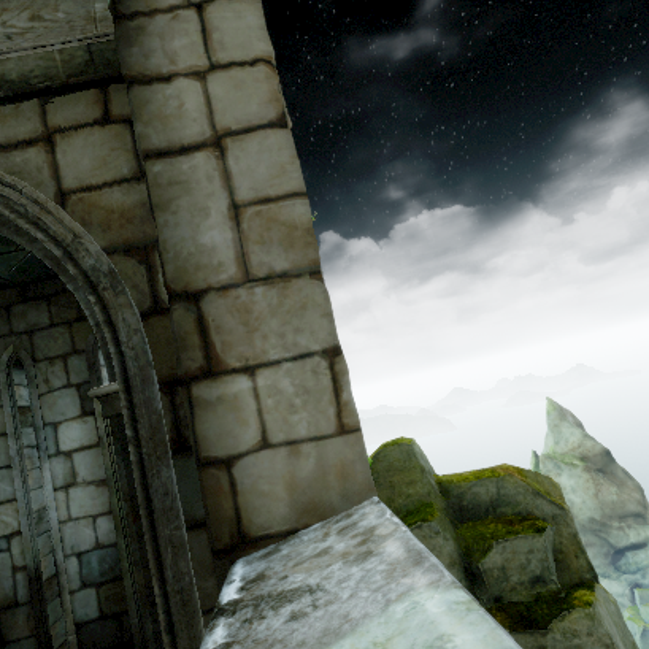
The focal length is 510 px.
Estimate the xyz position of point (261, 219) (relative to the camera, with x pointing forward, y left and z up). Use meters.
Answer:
(2.29, 0.29, 0.47)

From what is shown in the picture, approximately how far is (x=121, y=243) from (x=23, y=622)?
16.1 ft

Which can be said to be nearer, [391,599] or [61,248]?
[391,599]

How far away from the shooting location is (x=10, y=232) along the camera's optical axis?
263cm

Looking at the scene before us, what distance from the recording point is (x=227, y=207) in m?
2.29

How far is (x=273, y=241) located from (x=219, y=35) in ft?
3.43

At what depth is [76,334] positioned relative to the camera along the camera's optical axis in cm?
572

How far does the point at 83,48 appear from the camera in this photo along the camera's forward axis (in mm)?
2682

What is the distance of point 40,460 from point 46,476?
191 mm

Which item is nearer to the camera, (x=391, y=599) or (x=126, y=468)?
(x=391, y=599)

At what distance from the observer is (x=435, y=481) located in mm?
5408

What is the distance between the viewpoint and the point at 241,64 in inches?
95.0

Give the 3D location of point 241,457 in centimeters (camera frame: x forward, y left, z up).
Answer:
(212, 35, -56)

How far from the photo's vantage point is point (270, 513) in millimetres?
2089

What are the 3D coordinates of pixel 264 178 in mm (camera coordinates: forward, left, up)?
(2319, 280, 665)

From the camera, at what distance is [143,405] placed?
2417mm

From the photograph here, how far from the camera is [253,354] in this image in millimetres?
2188

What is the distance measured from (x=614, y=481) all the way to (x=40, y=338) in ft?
251

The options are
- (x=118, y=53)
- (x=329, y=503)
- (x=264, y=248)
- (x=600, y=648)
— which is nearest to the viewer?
(x=329, y=503)

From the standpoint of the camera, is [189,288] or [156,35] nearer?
[189,288]

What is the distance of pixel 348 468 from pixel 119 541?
14.3ft

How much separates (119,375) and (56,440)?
381cm

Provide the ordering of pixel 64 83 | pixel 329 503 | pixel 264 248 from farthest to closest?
1. pixel 64 83
2. pixel 264 248
3. pixel 329 503
